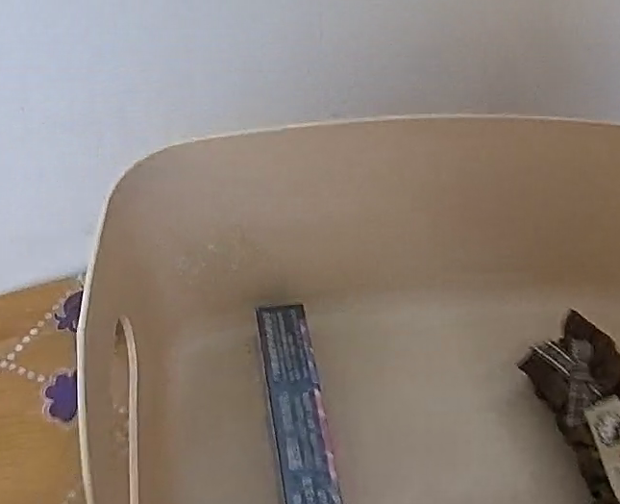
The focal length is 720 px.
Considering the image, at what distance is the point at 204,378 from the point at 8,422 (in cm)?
10.5

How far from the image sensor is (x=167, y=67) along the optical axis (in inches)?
12.74

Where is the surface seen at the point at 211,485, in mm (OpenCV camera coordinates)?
(-44, 106, 314)

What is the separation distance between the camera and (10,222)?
0.347 meters

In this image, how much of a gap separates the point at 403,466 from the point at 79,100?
0.225 meters

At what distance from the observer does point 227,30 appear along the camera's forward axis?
32.1 centimetres

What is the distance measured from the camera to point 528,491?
1.005 ft

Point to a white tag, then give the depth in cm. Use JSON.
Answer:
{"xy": [613, 448], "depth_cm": 29.4}

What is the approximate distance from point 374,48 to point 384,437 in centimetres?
18.8

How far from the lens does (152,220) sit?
301 millimetres

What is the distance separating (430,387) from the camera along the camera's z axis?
33.8 cm

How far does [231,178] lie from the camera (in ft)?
0.979

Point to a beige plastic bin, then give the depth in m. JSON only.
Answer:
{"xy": [461, 156], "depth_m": 0.305}

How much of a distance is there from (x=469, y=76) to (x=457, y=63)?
0.038ft

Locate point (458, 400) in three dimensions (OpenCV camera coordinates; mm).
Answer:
(72, 69, 335)

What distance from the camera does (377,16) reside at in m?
0.337

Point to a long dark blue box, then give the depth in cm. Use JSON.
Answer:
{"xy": [310, 463], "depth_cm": 29.9}
